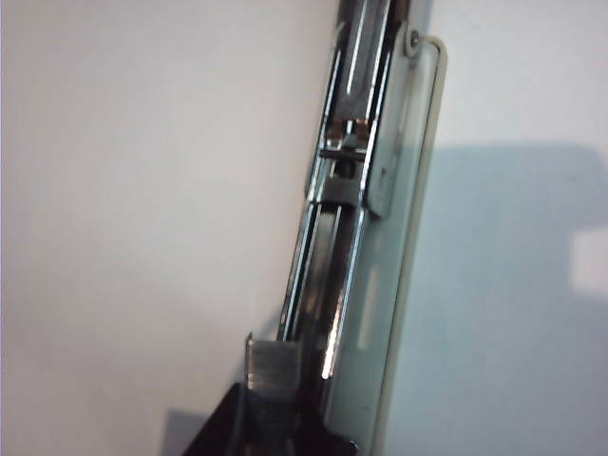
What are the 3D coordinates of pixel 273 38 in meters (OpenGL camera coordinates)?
(-0.013, 0.070, -0.161)

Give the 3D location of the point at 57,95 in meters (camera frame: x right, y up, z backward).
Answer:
(-0.115, 0.060, -0.197)

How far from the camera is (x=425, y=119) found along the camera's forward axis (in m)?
0.134

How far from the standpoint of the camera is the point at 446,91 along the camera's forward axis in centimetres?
13.6

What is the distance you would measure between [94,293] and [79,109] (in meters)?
0.081

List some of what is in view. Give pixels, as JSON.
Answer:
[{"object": "stapler", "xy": [356, 247]}]

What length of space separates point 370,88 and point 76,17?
0.523 feet

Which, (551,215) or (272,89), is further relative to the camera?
(272,89)

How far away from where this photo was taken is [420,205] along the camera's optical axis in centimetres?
13.5

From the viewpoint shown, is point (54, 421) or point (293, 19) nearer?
point (293, 19)

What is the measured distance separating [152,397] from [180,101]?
0.115 metres

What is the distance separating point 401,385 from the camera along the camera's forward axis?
13.2cm

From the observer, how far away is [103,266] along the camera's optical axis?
17.8 cm

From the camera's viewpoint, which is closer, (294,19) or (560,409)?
(560,409)

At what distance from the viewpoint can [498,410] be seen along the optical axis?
122mm

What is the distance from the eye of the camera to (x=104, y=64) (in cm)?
18.9

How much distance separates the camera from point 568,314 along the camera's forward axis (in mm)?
119

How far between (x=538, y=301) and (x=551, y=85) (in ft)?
0.204
